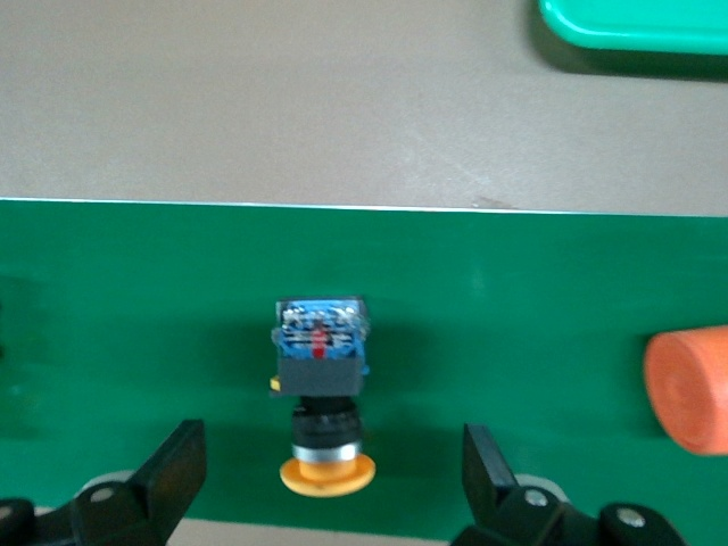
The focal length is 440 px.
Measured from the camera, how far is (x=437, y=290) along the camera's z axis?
19.4 cm

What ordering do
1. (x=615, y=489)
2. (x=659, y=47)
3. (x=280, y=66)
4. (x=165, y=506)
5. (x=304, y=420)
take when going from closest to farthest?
(x=165, y=506)
(x=304, y=420)
(x=615, y=489)
(x=659, y=47)
(x=280, y=66)

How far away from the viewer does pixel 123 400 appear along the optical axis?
0.206 metres

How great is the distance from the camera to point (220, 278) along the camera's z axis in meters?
0.201

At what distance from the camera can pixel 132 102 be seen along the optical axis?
27.3 centimetres

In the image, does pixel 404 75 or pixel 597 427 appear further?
pixel 404 75

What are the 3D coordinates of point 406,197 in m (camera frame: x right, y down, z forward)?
(0.024, -0.046, 0.261)

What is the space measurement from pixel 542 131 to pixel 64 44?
29.9cm

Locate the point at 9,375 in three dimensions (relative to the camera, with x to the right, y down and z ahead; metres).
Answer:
(-0.171, 0.048, 0.208)

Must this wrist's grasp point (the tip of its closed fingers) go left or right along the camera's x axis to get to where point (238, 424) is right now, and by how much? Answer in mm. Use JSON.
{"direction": "left", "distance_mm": 49}

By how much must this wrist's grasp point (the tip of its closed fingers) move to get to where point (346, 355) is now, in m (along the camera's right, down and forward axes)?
(0.003, -0.028, 0.008)

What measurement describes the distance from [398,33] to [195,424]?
23.5 centimetres

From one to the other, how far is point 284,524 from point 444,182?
19.8cm

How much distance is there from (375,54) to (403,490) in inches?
9.32

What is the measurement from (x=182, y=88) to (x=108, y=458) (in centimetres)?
21.2

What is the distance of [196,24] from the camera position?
26.7 centimetres

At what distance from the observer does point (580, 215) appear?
18.8 centimetres

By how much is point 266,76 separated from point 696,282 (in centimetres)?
24.9

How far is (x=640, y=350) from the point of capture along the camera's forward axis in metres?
0.188

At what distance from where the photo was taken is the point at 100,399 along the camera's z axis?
0.207 meters

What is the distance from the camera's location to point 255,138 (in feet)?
0.877

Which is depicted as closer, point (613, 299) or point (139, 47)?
point (613, 299)

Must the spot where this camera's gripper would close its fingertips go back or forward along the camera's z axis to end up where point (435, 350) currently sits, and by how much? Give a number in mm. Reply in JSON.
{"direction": "forward", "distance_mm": 31}

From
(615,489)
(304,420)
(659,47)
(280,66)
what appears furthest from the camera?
(280,66)

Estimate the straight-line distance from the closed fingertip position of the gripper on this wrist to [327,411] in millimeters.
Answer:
10

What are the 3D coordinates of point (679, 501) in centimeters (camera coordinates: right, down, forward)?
(13.4, 9.7, 18.7)

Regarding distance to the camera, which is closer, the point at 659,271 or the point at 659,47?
the point at 659,271
